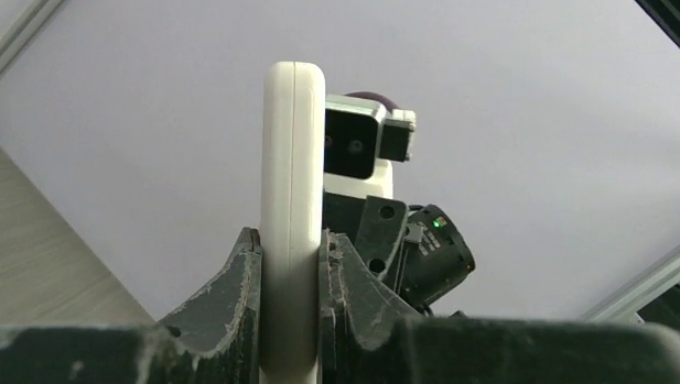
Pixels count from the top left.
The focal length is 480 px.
How far back is pixel (19, 249) relative to pixel (446, 237), as seen by the camera? Report lengths in meters.
=> Around 0.351 m deeper.
What depth would a depth sensor at the camera report for pixel (384, 56)? Report lengths in meters.
=> Pixel (384, 56) sits about 0.778 m away.
Identify whichever of pixel (423, 267) and pixel (97, 210) lies farther from the camera.
=> Pixel (97, 210), by depth.
Check whether the distance from the camera to pixel (550, 19) exceeds 0.41 m. Write 1 for yes and 0 for no.
=> 1
Can you tell how far pixel (623, 241) is from the camera? Report lengths in meters.
=> 0.792 m.
how far away is pixel (384, 56) from pixel (623, 241)
Report lengths in meters.
=> I get 0.486 m.
